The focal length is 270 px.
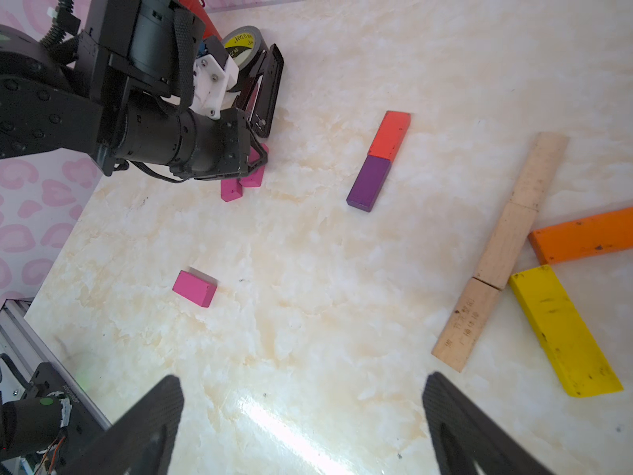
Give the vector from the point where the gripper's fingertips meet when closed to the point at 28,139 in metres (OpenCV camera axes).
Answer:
(-0.176, -0.108, 0.060)

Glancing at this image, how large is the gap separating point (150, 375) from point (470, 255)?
16.29 inches

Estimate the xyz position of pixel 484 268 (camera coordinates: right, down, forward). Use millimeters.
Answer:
(151, 26, 253)

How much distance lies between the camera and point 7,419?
29.8cm

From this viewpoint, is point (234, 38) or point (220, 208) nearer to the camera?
point (220, 208)

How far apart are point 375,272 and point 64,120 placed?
0.287 metres

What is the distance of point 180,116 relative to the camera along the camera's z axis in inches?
9.56

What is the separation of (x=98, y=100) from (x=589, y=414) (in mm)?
423

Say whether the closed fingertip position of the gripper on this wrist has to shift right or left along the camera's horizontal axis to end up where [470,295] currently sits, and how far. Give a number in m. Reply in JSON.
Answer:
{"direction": "right", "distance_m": 0.144}

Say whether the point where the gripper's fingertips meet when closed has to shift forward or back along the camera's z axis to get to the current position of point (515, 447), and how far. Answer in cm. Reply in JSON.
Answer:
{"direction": "back", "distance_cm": 2.8}

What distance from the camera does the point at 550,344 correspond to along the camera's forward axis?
22.3cm

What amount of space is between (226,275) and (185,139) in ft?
0.569

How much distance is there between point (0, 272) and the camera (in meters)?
0.489

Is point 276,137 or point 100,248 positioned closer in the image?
point 276,137

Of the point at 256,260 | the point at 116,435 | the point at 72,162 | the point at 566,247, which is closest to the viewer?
the point at 116,435

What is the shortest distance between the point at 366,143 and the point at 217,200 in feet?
0.763

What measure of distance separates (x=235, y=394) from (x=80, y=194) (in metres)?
0.580

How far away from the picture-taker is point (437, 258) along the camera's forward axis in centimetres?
28.2

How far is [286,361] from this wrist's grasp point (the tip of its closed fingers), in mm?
218

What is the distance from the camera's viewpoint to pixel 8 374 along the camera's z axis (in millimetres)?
420

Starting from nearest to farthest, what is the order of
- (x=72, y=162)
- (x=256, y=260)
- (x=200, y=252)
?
(x=256, y=260), (x=200, y=252), (x=72, y=162)

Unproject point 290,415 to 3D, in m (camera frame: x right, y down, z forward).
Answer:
(-0.028, 0.174, 0.277)

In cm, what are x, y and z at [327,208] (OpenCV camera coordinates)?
(1.3, -3.4, 33.9)

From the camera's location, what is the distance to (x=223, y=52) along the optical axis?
30.6 cm

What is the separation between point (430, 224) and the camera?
295 mm

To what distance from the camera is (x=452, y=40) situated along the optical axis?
0.358 meters
